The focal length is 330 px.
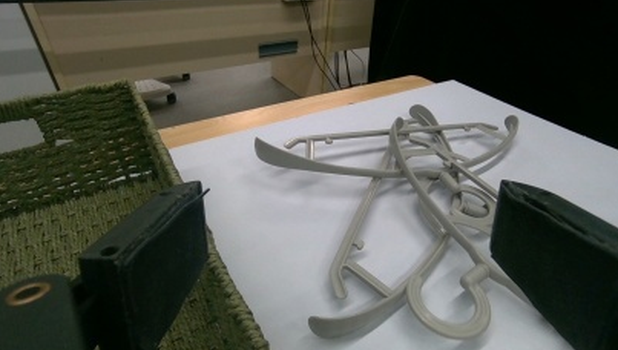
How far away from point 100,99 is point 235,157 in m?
0.163

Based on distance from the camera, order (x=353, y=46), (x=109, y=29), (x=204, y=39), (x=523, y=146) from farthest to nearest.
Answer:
(x=353, y=46)
(x=204, y=39)
(x=109, y=29)
(x=523, y=146)

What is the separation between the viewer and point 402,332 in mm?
258

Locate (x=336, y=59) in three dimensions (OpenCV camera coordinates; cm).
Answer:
(15.4, -64.4, 185.0)

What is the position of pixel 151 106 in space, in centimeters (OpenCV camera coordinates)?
(-84.8, -36.7, 179.7)

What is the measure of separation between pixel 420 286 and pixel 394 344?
58 millimetres

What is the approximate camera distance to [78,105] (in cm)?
31.3

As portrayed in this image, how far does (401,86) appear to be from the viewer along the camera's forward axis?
0.701 metres

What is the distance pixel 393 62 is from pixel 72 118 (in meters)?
1.282

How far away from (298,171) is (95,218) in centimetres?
22.2

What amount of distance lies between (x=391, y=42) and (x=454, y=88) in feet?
2.547

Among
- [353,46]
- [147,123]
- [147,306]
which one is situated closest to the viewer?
[147,306]

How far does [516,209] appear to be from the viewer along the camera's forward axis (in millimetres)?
82

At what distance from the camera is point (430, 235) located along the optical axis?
343mm

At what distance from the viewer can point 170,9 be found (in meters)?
1.265

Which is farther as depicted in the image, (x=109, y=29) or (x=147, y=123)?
(x=109, y=29)

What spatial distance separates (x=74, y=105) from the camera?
12.25 inches

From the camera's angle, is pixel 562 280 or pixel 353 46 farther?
pixel 353 46

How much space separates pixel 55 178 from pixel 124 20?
1.106m

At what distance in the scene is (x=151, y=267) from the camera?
0.220 ft

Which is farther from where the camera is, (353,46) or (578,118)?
(353,46)

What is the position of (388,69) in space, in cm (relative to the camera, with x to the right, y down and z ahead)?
(33.8, -44.6, 140.5)

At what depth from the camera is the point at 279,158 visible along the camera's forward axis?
387 millimetres
